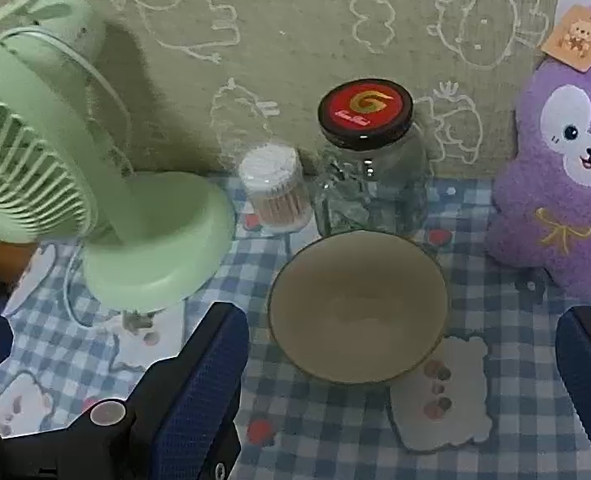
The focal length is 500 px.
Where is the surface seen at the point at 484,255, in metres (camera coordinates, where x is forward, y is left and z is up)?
(0.418, -0.165, -0.015)

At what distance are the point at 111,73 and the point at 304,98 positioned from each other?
21.2 cm

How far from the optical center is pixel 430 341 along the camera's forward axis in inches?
12.32

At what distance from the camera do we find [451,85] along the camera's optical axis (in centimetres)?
39.4

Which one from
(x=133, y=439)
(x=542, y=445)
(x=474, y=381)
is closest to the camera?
(x=133, y=439)

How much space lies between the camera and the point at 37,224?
0.309 meters

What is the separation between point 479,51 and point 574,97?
0.093 metres

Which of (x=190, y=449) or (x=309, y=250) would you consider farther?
(x=309, y=250)

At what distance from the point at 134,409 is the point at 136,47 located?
0.439 metres

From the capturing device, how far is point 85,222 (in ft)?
1.130

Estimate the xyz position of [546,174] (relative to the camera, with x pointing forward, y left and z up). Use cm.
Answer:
(32.6, -18.0, 4.5)

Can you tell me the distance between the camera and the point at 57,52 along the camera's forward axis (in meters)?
0.329

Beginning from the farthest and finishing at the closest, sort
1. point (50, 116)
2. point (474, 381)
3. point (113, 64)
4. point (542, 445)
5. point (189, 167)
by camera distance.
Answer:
point (189, 167)
point (113, 64)
point (474, 381)
point (542, 445)
point (50, 116)

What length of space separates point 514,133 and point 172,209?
0.342 meters

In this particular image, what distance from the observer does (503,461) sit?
12.16 inches

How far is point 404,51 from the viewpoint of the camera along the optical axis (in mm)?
381

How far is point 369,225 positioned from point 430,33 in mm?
164

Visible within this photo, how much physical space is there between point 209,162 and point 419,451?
1.211ft

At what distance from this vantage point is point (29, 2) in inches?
12.49

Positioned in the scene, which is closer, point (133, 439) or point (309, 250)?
point (133, 439)

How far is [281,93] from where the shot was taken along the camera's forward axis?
44.9 cm

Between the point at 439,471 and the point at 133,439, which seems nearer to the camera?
the point at 133,439

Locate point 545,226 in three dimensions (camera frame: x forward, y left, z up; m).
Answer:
(0.343, -0.186, 0.007)
